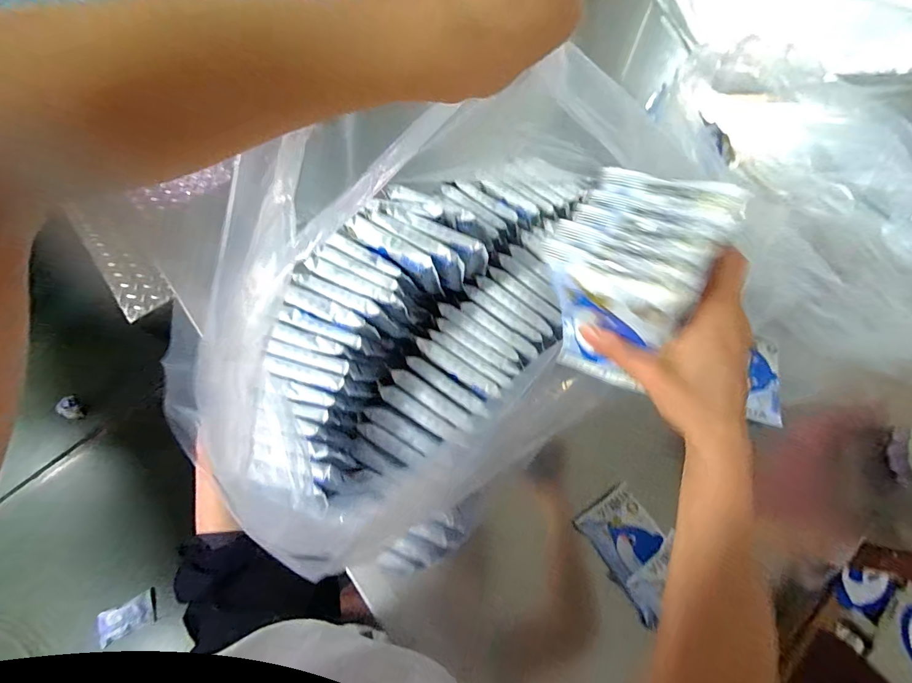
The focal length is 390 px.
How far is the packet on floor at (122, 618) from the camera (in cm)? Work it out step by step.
Edge pixels: (96, 634), (156, 602)
True size: about 19.1 cm
Apparent size = sqrt((156 - 96)^2 + (634 - 602)^2) = 68 px
Depth = focal length * true size / apparent size = 390 * 19.1 / 68 = 109.5 cm
